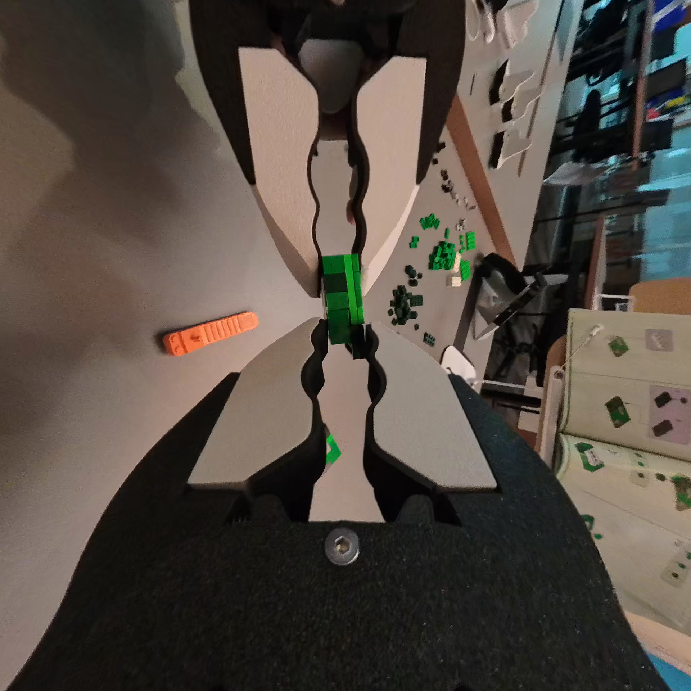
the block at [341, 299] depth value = 13.2 cm
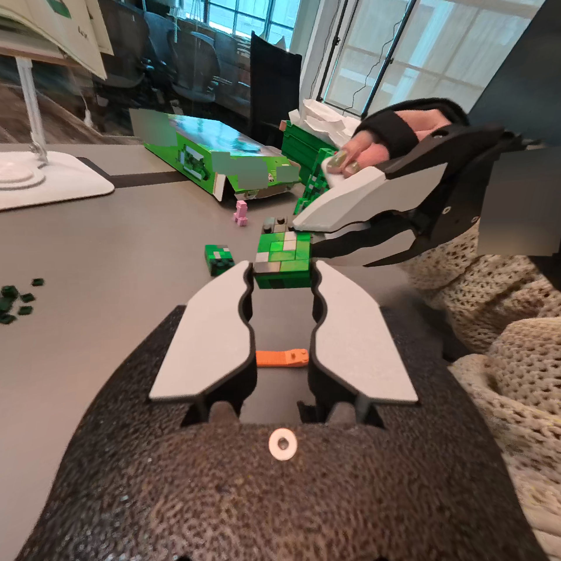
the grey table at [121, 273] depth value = 27.8 cm
